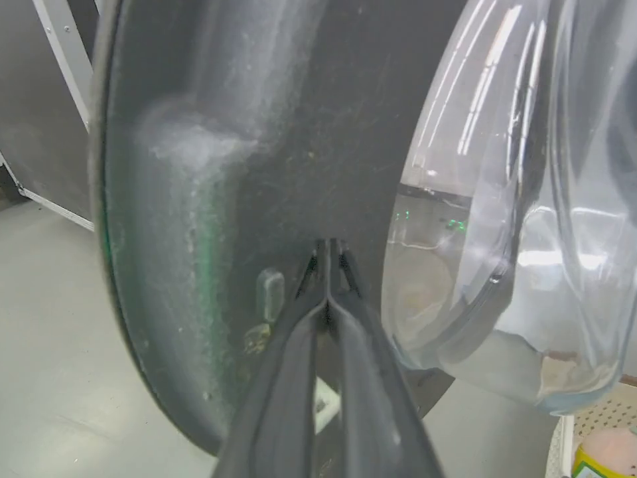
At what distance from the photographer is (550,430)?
1.632ft

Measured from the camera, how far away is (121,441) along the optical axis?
597mm

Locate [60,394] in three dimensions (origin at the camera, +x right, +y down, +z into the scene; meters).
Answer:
(-0.510, 0.308, 0.648)

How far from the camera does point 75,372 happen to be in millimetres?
676

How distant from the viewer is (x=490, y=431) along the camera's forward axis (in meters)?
0.517

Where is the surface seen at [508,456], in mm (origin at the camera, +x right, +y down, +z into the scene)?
(295, 339, 483)

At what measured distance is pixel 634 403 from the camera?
1.399ft

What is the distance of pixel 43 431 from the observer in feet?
2.032

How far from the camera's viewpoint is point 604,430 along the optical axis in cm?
37.3

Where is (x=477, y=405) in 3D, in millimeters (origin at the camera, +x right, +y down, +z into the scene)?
(277, 293, 552)

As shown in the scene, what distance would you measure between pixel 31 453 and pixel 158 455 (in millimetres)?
248

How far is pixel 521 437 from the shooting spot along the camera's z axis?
1.639ft

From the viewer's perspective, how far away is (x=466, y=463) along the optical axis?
0.488m
